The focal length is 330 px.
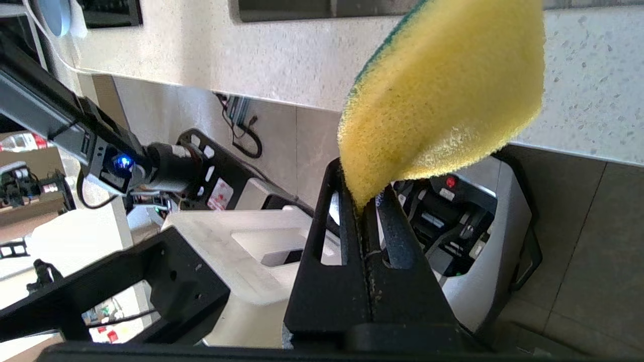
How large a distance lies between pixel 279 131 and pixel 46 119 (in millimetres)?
1286

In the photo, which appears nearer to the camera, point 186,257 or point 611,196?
point 186,257

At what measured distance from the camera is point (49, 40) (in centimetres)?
100.4

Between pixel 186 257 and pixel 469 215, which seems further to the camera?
pixel 469 215

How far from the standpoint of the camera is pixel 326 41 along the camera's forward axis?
0.364m

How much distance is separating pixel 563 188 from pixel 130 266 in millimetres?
1131

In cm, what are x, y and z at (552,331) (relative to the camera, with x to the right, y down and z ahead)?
(77.9, 51.1, 109.2)

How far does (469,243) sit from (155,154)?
0.952 metres

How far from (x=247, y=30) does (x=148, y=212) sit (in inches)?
109.66

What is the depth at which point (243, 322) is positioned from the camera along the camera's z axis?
24.7 centimetres

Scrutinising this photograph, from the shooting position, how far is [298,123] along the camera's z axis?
5.265ft

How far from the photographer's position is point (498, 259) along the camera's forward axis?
0.909 m

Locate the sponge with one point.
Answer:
[443, 95]

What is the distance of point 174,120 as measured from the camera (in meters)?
2.384

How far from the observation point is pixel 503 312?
1.181m

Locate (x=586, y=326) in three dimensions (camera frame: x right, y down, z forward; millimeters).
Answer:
(841, 462, 1024)

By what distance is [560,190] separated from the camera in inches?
38.40

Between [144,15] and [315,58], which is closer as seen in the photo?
[315,58]
